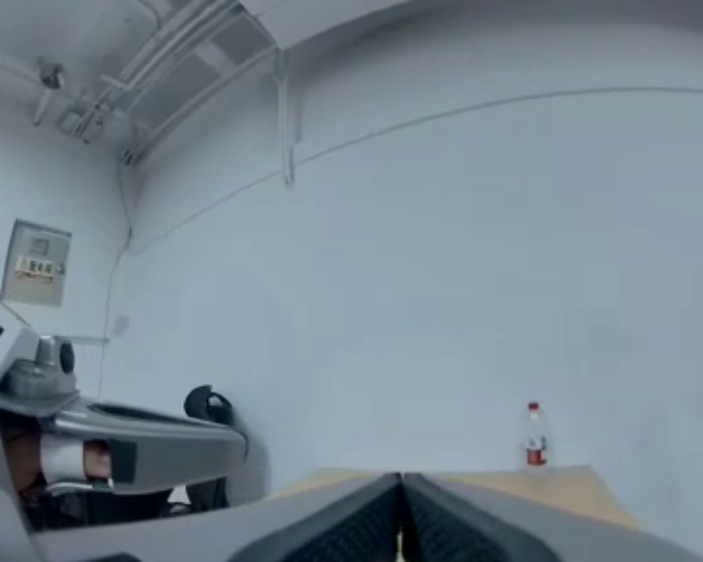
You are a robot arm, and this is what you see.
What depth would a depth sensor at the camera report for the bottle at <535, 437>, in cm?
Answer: 69.0 centimetres
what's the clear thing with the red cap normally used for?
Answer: holding water or another drink
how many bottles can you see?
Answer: There is one bottle.
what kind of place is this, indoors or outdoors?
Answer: indoors, a plain white-walled room
